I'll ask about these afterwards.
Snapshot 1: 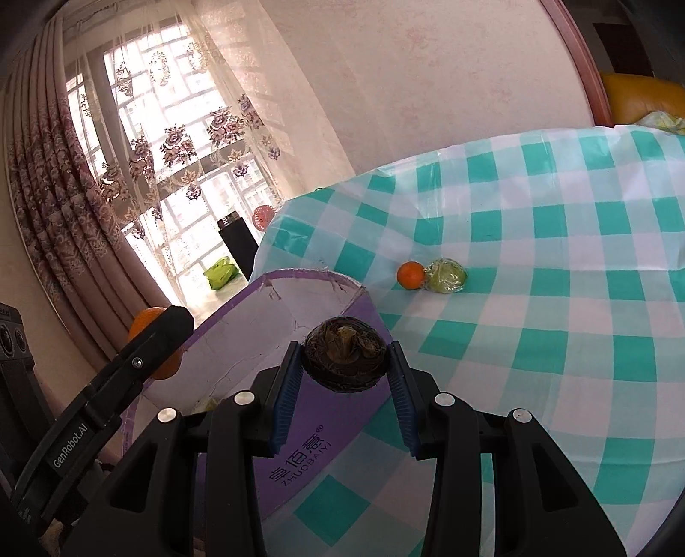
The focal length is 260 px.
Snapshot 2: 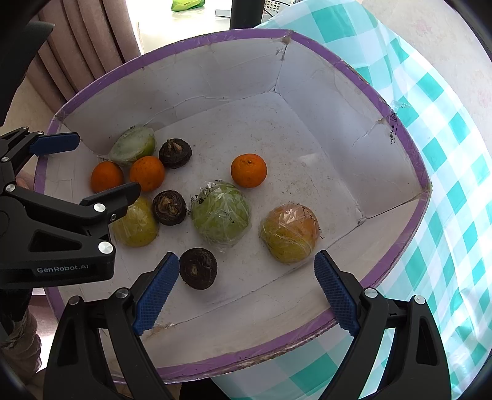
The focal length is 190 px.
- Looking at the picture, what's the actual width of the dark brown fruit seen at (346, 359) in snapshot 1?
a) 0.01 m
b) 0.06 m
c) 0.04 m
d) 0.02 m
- c
